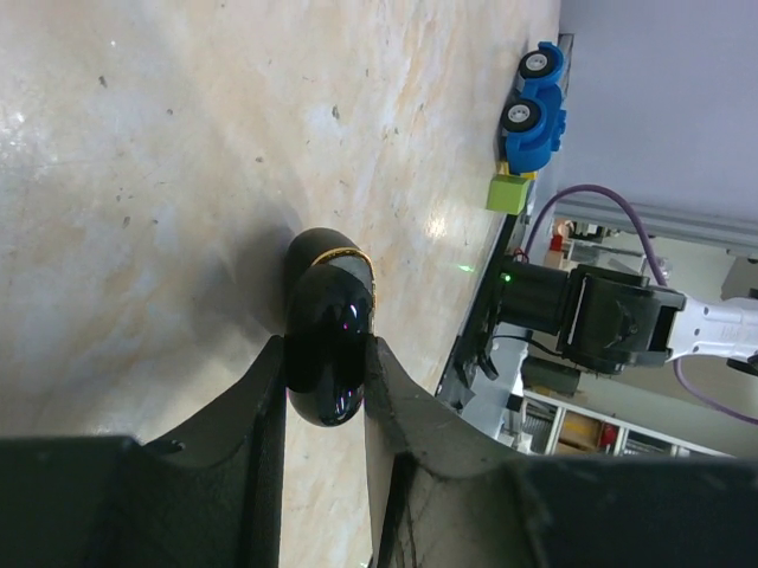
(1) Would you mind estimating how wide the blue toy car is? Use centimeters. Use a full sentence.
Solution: Edge to edge, the blue toy car spans 4.4 centimetres.
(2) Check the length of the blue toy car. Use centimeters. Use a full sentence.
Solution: At full length, the blue toy car measures close to 9.2 centimetres.
